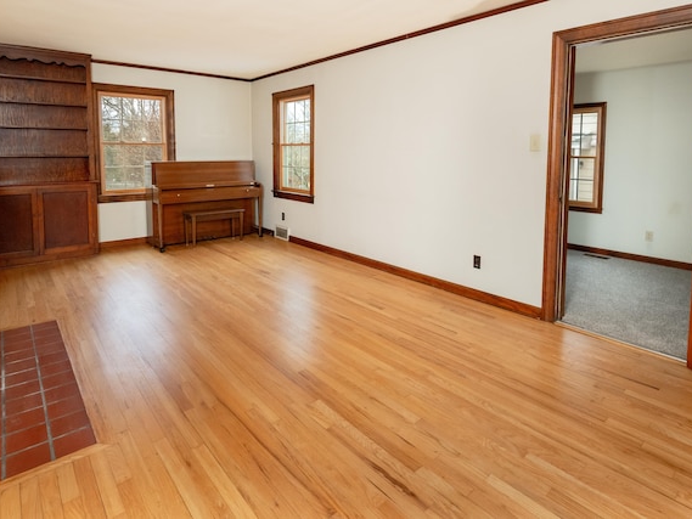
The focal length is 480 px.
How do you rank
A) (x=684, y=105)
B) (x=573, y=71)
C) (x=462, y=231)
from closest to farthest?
1. (x=573, y=71)
2. (x=462, y=231)
3. (x=684, y=105)

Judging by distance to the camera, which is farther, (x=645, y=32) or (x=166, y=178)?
(x=166, y=178)

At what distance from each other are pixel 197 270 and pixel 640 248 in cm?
501

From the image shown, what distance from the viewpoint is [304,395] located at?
2.43m

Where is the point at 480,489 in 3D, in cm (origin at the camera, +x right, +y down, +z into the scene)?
(49, 84, 176)

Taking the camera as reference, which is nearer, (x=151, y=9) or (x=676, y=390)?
(x=676, y=390)

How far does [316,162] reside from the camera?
5.90 metres

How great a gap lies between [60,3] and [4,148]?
2355mm

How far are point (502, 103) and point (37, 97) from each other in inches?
194

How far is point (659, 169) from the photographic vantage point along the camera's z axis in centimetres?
538

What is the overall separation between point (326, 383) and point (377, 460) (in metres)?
0.70

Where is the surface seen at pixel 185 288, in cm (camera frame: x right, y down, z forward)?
(-145, 26, 430)

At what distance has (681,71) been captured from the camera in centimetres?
517

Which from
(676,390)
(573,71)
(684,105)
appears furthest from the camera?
(684,105)

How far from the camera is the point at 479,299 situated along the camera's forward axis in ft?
13.3

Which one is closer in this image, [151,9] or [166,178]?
[151,9]

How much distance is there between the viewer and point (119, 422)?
85.0 inches

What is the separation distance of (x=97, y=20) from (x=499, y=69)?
11.0 feet

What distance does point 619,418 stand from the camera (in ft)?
7.40

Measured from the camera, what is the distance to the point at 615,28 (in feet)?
9.86

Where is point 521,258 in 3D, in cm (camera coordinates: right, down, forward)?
(135, -1, 374)

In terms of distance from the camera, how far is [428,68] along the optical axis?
4.31 metres

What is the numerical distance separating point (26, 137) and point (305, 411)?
4999 millimetres
